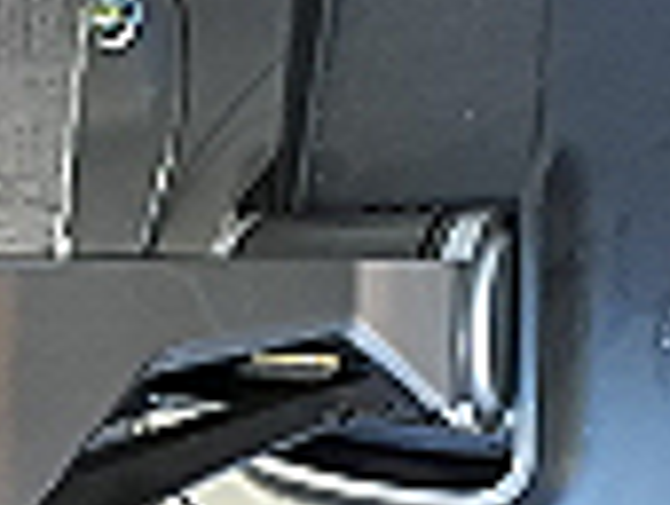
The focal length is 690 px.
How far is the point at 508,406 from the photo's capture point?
1.265 feet

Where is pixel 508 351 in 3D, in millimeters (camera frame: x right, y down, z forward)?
(96, 55, 379)

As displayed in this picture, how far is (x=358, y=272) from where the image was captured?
273 millimetres

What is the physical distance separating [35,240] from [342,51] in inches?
27.20

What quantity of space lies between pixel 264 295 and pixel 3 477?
0.102 m

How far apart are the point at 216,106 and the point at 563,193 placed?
0.281 meters

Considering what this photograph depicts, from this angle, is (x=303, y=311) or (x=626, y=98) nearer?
(x=303, y=311)

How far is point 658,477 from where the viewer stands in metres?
0.377

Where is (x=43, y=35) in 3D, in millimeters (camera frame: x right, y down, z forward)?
(-428, -317, 1021)

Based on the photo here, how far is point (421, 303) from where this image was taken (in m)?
0.312

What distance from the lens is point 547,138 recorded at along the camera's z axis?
430 mm

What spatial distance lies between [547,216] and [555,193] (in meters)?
0.015

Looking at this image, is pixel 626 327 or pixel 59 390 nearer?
pixel 59 390

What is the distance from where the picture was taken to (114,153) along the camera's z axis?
0.601m

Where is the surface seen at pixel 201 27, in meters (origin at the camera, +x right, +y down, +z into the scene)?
(-0.110, -0.183, 0.572)

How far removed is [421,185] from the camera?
1.605 ft

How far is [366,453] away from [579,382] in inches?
6.32

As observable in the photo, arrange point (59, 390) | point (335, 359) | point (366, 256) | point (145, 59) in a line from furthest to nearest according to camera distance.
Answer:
point (145, 59)
point (366, 256)
point (335, 359)
point (59, 390)

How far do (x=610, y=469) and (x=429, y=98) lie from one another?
0.901 ft

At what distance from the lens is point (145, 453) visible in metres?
0.191

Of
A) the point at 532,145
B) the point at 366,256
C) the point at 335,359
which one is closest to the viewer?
the point at 335,359

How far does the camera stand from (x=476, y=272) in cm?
35.3

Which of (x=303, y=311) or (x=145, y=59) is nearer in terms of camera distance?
(x=303, y=311)
